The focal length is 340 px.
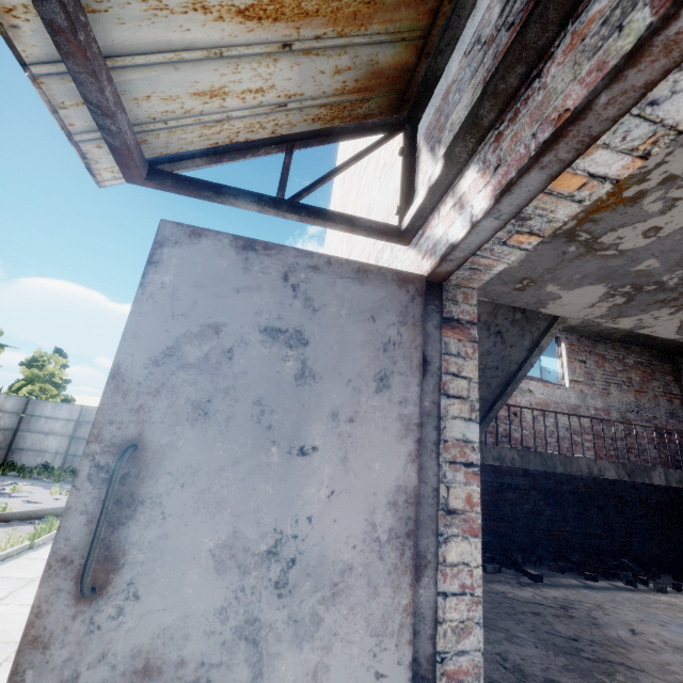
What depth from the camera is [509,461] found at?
5992 millimetres

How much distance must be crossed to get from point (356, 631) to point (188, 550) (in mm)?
616

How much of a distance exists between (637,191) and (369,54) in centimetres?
196

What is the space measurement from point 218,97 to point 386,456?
1.76m

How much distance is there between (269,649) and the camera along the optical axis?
107cm

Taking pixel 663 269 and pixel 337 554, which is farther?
pixel 663 269

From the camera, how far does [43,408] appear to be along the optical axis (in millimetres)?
19984

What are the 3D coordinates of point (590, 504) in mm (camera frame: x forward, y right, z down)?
(7820, 5706, 3727)

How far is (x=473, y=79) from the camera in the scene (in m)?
1.47

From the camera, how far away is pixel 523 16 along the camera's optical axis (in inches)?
45.4

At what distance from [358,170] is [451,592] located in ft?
15.6

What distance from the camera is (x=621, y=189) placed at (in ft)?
7.44

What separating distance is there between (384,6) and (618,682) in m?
4.48

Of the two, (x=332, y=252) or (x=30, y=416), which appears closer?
(x=332, y=252)

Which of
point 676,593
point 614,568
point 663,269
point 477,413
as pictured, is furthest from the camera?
point 614,568

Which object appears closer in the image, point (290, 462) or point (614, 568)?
point (290, 462)

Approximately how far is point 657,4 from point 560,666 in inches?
151

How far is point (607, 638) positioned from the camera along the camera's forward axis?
318cm

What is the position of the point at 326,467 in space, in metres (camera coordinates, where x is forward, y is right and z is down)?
(1.26, -0.06, 0.47)

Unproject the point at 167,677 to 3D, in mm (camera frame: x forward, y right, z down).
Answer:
(998, -510, 981)

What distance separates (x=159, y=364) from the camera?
124cm

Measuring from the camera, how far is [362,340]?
56.5 inches

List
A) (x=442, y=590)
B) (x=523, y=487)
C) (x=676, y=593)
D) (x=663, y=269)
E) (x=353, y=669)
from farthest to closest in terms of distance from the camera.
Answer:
(x=523, y=487) → (x=676, y=593) → (x=663, y=269) → (x=442, y=590) → (x=353, y=669)
